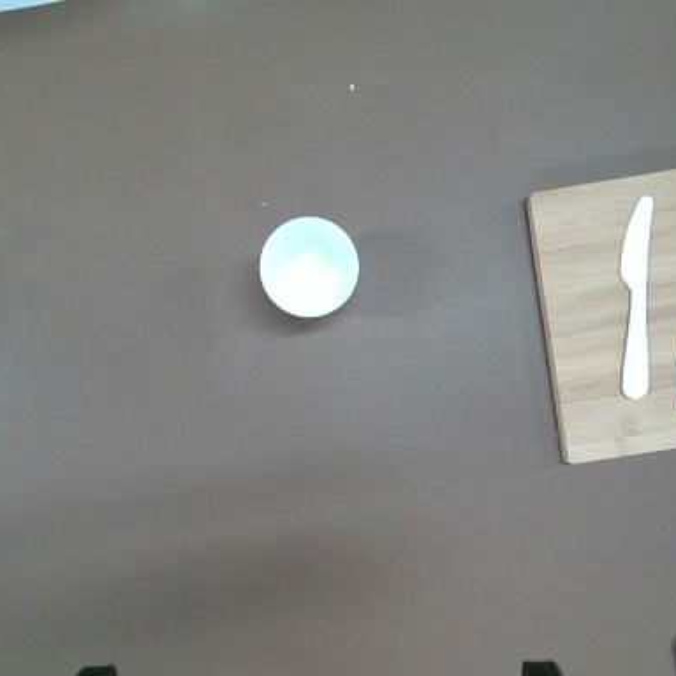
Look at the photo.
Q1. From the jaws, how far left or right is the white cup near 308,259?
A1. 0.030 meters left

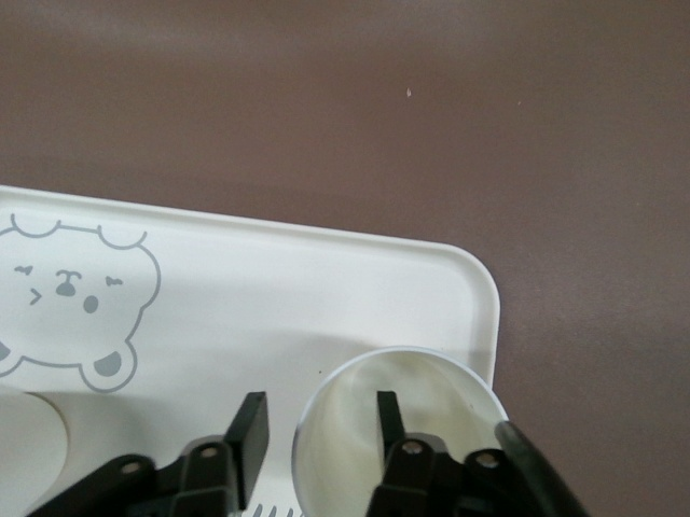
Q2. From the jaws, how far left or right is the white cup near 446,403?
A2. 0.059 meters right

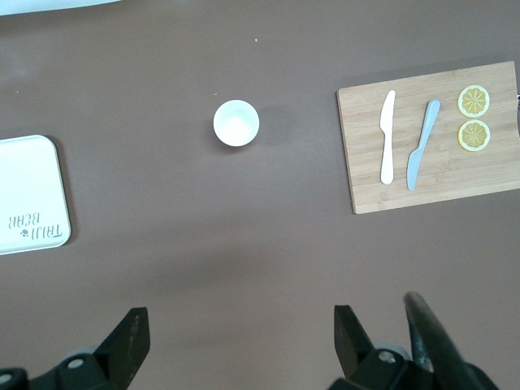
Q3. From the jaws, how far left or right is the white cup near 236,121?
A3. 0.030 meters left

